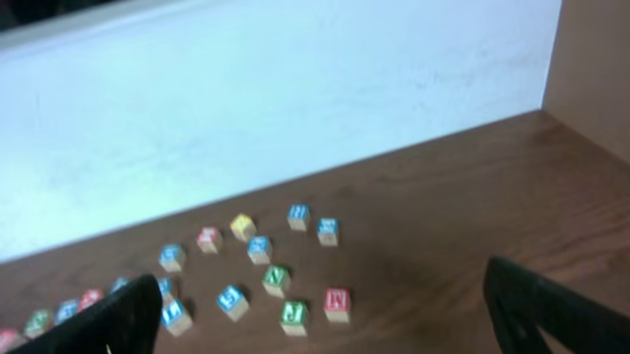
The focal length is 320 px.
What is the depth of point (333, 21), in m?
0.518
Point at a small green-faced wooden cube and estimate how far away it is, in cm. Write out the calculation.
Location: (277, 280)
Edges: (270, 294), (283, 268)
Size in pixels = √((283 - 270)² + (294 - 268)²) = 29 px
Physical size ≈ 4.5 cm
Depth = focal length · physical size / size in pixels = 320 · 4.5 / 29 = 49.7 cm
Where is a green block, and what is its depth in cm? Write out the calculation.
Location: (293, 311)
Edges: (282, 313), (306, 313)
Size in pixels = 306 - 282 = 24 px
Physical size ≈ 3.3 cm
Depth = focal length · physical size / size in pixels = 320 · 3.3 / 24 = 44.0 cm
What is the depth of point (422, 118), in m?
0.663
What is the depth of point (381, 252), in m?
0.498
